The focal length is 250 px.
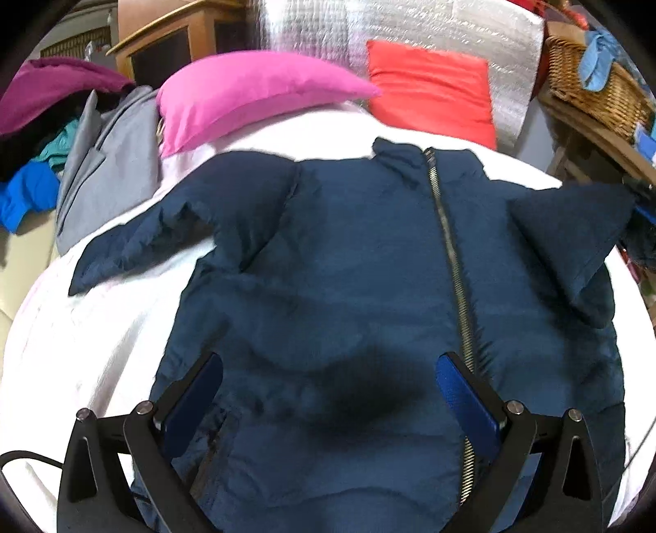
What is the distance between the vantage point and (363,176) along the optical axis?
28.3 centimetres

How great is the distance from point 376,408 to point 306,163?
291 millimetres

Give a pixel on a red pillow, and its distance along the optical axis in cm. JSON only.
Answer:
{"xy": [431, 90], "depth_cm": 49.2}

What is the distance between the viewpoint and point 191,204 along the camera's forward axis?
0.16 meters

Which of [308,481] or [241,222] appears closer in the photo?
[308,481]

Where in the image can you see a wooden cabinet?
(172, 41)

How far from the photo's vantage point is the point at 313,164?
0.30 m

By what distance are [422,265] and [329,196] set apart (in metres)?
0.12

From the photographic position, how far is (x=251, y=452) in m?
0.12

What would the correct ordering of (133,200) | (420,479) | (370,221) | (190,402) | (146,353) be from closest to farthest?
1. (190,402)
2. (420,479)
3. (146,353)
4. (370,221)
5. (133,200)

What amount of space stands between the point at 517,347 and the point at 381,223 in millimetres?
167

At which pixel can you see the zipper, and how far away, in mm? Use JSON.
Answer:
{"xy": [451, 254], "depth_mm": 211}

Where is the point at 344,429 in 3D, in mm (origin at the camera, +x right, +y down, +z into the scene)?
(10, 86, 127)

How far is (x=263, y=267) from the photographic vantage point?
20.1cm

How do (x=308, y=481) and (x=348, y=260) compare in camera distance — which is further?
(x=348, y=260)

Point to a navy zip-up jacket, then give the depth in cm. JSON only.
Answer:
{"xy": [349, 254], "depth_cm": 21.5}

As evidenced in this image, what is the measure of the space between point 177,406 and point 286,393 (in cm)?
8.3

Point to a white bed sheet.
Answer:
(90,336)

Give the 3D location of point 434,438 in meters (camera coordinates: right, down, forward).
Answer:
(0.064, 0.094, 0.119)

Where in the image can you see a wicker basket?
(612, 102)

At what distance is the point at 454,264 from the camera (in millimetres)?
205

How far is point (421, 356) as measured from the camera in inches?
6.13

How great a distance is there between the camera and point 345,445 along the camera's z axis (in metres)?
0.12
